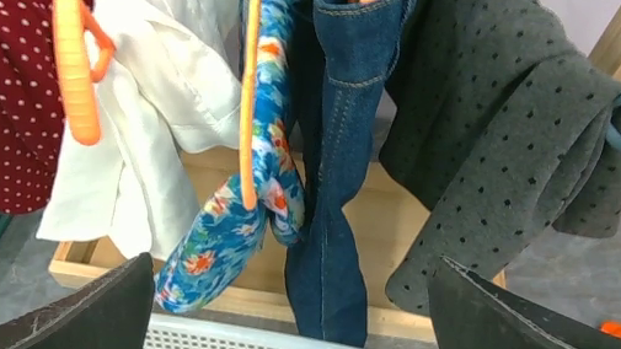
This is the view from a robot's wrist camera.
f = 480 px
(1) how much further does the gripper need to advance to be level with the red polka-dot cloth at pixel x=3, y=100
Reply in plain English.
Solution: 16.9 cm forward.
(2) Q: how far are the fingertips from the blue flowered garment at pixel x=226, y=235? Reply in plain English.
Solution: Close to 18.1 cm.
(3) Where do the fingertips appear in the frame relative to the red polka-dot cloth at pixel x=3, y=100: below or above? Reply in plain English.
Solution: The fingertips appear below the red polka-dot cloth at pixel x=3, y=100 in the frame.
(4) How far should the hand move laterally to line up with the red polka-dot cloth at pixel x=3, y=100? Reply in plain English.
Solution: Should be 18.5 cm to the left.
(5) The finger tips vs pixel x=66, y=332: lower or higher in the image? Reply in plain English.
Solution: In the image, the finger tips appear higher than pixel x=66, y=332.
